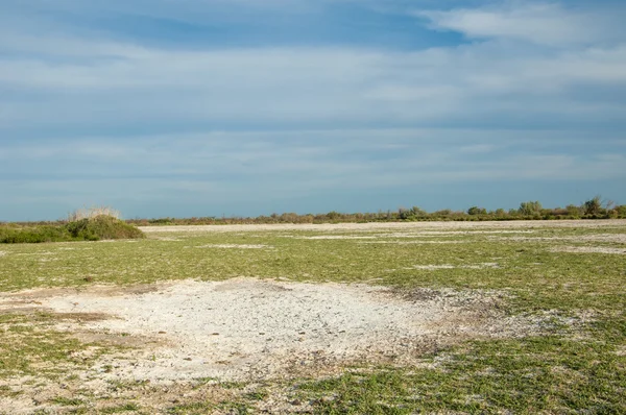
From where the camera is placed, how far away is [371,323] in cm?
898

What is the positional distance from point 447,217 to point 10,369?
54326mm

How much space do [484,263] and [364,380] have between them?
36.3ft

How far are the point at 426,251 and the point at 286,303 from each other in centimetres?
1005

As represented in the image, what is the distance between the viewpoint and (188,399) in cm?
547

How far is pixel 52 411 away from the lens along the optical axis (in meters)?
5.19

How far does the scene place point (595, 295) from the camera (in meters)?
10.4

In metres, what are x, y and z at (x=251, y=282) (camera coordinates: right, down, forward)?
(-1.38, 1.68, 13.83)

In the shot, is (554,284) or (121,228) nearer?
(554,284)

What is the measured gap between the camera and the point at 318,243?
2566cm

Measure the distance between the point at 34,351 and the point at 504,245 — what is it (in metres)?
17.8

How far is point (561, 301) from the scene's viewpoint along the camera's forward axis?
9914mm

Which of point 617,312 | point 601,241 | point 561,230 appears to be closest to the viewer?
point 617,312

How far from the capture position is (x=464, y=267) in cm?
1531

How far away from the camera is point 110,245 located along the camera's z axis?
27.3m

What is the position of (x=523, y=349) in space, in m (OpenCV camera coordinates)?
(2.38, 1.61, 6.95)

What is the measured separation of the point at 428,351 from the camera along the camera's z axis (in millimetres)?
7074

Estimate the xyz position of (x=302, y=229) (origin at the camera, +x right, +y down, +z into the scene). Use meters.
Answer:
(-0.74, 1.51, 41.28)

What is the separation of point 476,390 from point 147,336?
4764 mm

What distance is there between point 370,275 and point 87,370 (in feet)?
28.4

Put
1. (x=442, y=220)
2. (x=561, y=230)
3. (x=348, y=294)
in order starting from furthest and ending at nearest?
(x=442, y=220) > (x=561, y=230) > (x=348, y=294)

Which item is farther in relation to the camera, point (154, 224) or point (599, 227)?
point (154, 224)

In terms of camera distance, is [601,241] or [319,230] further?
[319,230]
